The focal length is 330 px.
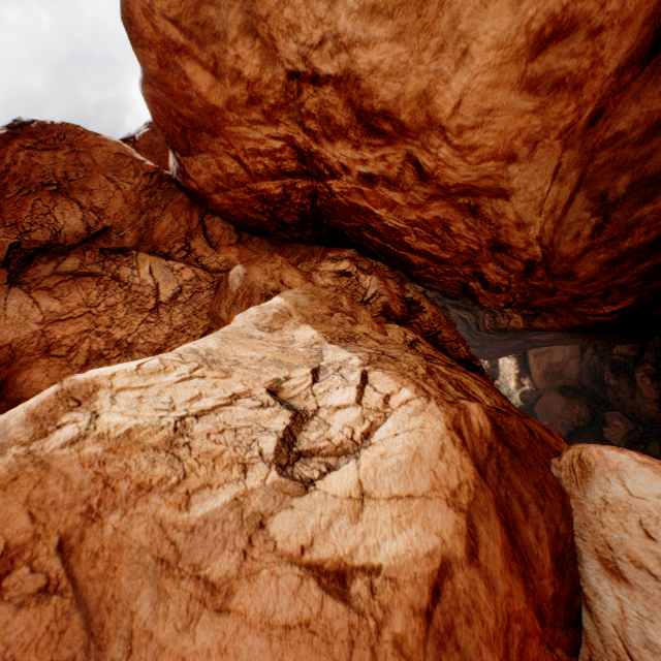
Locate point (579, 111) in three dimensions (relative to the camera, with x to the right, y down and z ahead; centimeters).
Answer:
(683, -601, 905)

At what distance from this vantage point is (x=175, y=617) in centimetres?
396

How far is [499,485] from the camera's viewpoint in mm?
5871

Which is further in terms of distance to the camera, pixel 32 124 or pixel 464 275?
pixel 32 124

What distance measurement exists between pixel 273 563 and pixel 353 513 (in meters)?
1.30

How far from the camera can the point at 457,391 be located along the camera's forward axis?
750 centimetres

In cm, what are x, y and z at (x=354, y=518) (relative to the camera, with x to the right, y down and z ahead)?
(36, 280, 491)

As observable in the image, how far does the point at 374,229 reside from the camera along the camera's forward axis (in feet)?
48.6

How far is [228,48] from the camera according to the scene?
10.4 meters

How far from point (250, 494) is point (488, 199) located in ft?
36.5

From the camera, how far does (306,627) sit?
159 inches

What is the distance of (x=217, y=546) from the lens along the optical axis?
4.34 metres

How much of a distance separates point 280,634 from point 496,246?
492 inches

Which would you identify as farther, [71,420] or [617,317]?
[617,317]

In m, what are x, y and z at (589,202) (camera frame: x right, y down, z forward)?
(7.95, -3.92, 10.16)

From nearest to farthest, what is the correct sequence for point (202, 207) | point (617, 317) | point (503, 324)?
1. point (617, 317)
2. point (503, 324)
3. point (202, 207)

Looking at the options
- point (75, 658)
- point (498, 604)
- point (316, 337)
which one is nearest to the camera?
point (75, 658)

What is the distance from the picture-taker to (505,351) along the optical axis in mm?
21750

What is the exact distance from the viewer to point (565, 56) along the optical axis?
841 cm

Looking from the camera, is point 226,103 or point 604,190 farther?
point 226,103

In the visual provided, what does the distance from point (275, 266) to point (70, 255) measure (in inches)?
379

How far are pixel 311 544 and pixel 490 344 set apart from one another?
1945cm

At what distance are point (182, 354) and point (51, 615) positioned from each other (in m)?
4.60
